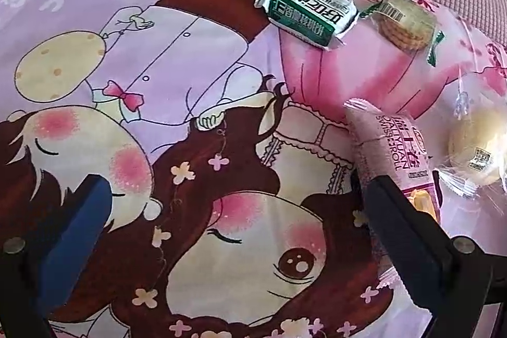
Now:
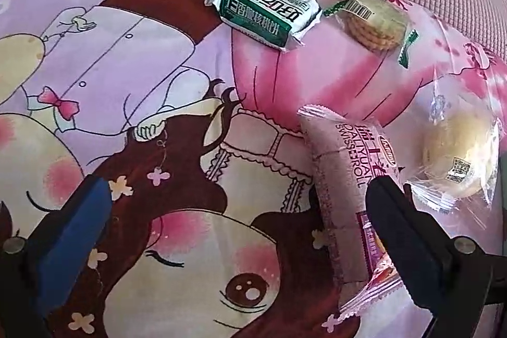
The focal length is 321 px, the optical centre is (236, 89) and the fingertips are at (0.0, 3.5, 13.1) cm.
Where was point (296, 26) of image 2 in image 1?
[339, 27]
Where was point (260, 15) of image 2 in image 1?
[306, 17]
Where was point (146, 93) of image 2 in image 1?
[206, 87]
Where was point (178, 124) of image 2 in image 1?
[236, 115]
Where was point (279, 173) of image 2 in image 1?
[324, 159]
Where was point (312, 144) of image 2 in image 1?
[356, 133]
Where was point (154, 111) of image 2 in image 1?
[214, 103]
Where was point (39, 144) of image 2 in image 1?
[104, 134]
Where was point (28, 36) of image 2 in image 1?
[87, 33]
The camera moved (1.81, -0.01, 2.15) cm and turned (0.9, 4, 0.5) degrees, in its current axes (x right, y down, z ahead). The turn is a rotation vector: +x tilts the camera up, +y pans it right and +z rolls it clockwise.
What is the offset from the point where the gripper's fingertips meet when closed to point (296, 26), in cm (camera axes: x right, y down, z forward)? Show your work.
Match in image 1: (339, 27)
Lens distortion: too large to triangulate
Depth ≈ 19.7 cm
Right of the camera ≈ 3.8 cm
Down from the camera ≈ -4.0 cm
Offset = (right, down, depth) − fingertips = (3.8, -4.0, 19.7) − (0.0, 3.5, 13.1) = (3.8, -7.5, 6.6) cm
If I closed now, would that point be between the fingertips? no
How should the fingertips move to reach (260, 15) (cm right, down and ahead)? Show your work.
Match in image 1: (306, 17)
Lens distortion: too large to triangulate
Depth ≈ 20.0 cm
Right of the camera = (x − centre x) × depth ÷ focal length = (260 − 236) × 20.0 ÷ 321 = 1.5 cm
Down from the camera = (y − centre y) × depth ÷ focal length = (15 − 89) × 20.0 ÷ 321 = -4.6 cm
Offset = (right, down, depth) − fingertips = (1.5, -4.6, 20.0) − (0.0, 3.5, 13.1) = (1.5, -8.1, 6.9) cm
If I closed now, would that point be between the fingertips? no
